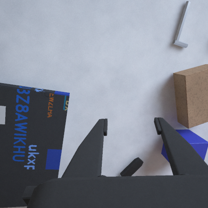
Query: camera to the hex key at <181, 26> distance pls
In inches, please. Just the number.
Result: 8.2
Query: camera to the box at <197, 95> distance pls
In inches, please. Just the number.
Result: 8.5
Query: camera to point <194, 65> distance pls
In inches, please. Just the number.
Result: 9.2
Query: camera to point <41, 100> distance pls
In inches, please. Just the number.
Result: 7.7
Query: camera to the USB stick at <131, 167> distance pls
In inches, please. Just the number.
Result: 10.1
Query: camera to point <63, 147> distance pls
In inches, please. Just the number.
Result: 9.2
